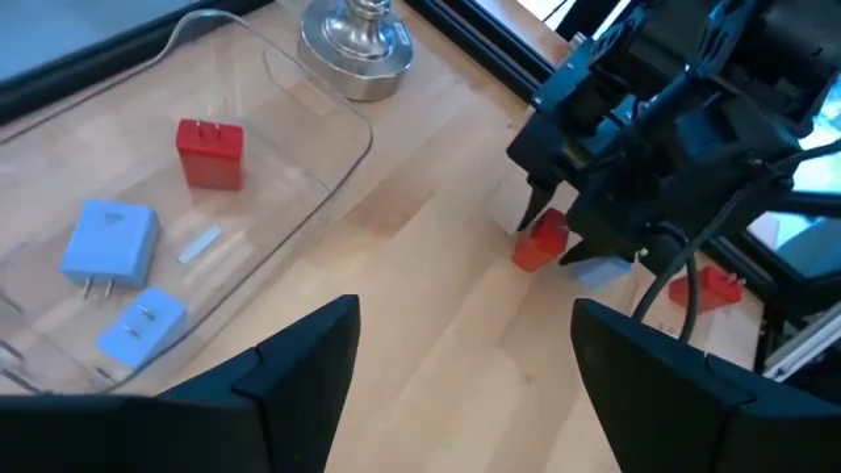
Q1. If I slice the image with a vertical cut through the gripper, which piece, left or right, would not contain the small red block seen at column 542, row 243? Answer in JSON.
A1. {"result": "left"}

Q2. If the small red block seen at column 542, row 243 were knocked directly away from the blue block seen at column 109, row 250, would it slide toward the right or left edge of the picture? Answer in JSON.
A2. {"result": "right"}

